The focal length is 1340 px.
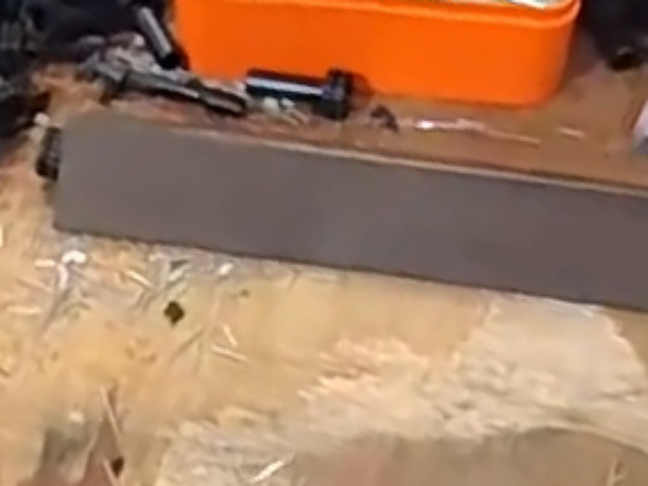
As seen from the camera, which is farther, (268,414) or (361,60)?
(361,60)

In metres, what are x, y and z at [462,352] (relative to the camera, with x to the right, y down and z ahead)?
(0.044, 0.035, 0.433)

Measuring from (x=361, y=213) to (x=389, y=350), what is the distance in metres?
0.046

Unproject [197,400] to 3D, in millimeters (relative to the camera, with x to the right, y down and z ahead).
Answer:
(-39, 49, 419)

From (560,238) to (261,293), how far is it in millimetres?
99

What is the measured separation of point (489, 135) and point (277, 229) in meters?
0.091

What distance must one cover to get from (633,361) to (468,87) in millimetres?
117

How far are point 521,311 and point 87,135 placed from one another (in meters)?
0.155

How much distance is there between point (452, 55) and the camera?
481 mm

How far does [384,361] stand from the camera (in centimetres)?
43.0

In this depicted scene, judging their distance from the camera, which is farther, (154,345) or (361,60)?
(361,60)

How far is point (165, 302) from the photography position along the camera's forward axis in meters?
0.438

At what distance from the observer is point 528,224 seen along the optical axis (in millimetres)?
439

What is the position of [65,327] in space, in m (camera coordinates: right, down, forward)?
(-0.083, 0.027, 0.431)

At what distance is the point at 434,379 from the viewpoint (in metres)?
0.427

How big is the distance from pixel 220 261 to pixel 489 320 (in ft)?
0.299

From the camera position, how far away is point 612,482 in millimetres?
411

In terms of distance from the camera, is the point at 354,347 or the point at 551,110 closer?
the point at 354,347

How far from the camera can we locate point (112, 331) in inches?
16.98

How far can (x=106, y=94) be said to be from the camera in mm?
486

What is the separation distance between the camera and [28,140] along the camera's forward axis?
475 millimetres
